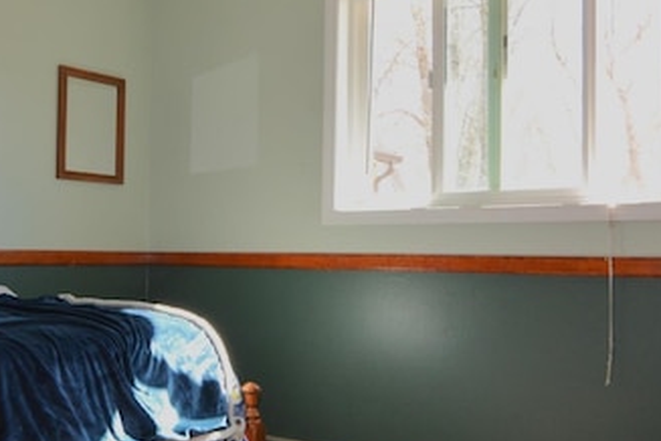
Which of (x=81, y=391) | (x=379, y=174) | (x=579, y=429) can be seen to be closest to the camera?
(x=81, y=391)

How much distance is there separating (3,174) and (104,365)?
142 cm

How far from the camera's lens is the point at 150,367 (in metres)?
2.41

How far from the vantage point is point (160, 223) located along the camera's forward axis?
395cm

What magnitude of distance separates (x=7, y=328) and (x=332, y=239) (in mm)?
1447

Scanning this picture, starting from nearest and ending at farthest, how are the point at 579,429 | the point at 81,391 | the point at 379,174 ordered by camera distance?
the point at 81,391
the point at 579,429
the point at 379,174

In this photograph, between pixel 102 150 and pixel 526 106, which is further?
pixel 102 150

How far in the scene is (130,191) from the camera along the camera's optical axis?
392 cm

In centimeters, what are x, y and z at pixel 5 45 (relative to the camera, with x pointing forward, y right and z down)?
(336, -130, -70)

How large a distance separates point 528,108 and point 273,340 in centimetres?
138

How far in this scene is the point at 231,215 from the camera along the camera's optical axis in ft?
12.1

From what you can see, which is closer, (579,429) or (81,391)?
(81,391)

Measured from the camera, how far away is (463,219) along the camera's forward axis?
3.08m

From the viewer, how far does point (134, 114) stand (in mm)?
3923

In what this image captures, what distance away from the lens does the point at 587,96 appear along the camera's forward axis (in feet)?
9.67

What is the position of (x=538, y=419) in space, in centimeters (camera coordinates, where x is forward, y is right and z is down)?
(291, 71, 68)

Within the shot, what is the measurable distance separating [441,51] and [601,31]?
58 centimetres

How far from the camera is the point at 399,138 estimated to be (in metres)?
3.36

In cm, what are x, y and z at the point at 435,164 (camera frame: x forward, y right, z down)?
(325, 39, -21)

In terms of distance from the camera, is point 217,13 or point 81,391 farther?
point 217,13

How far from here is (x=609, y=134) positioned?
2910 mm

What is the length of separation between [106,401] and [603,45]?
78.0 inches

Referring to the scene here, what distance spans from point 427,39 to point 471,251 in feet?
2.78
